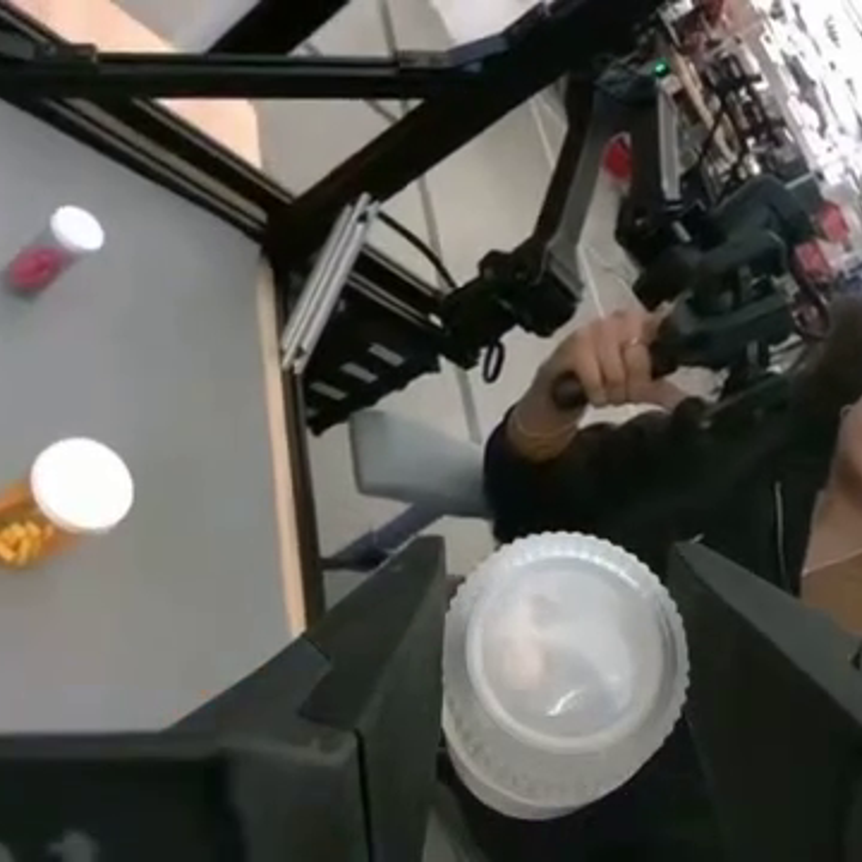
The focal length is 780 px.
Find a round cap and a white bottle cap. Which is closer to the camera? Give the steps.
Round cap: pixel (566, 635), depth ~ 10.1 cm
White bottle cap: pixel (82, 480), depth ~ 34.3 cm
Depths: 10.1 < 34.3
Answer: round cap
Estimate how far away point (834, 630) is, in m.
0.077
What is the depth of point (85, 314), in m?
0.459
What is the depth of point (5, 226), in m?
0.437
